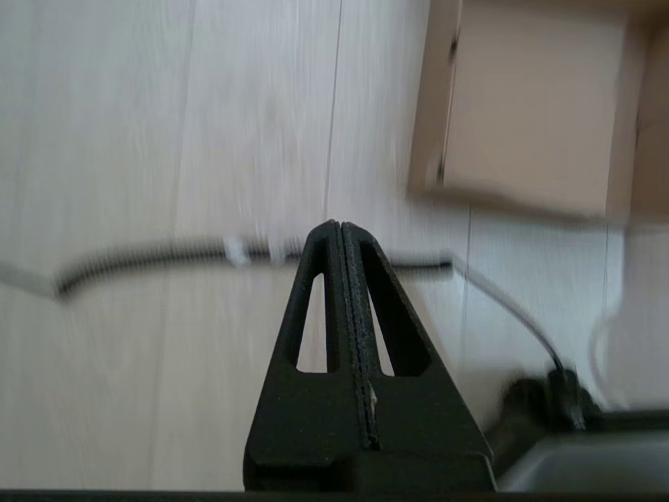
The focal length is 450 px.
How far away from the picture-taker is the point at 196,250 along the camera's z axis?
62.4 cm

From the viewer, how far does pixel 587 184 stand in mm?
682

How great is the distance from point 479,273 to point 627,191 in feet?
0.823

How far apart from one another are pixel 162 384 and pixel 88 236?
23.1cm

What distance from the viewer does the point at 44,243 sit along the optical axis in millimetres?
599

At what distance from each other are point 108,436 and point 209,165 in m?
0.401

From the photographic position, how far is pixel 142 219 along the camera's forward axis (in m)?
0.617

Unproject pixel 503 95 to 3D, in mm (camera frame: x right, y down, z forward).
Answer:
(242, -225, 674)

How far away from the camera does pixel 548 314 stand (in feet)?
2.199

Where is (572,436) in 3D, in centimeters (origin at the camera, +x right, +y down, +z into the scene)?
(20.1, 15.7, 39.6)

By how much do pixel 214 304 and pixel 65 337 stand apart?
8.25 inches

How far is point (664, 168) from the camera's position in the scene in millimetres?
642

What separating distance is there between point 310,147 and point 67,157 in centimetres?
34.3

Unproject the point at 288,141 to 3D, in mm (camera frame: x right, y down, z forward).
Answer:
(-68, -157, 647)

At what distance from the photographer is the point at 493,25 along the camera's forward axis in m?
0.675

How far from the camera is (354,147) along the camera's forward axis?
65.7cm

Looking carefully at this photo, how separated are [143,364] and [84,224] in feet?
0.700

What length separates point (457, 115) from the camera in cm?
66.5
